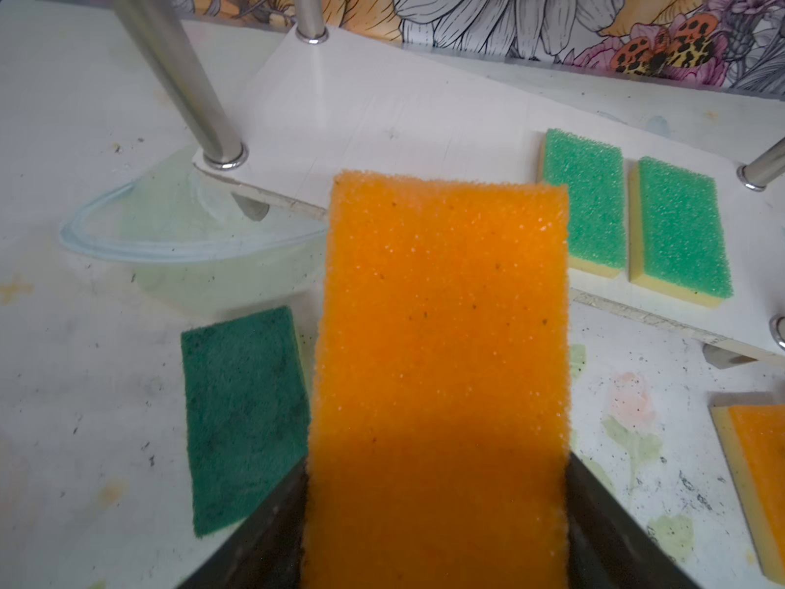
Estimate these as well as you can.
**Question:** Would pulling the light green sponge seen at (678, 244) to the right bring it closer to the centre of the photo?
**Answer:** no

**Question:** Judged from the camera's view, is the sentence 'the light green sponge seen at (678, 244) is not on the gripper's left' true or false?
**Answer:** true

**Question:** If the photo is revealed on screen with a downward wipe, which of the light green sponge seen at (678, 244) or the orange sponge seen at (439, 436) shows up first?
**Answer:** the light green sponge

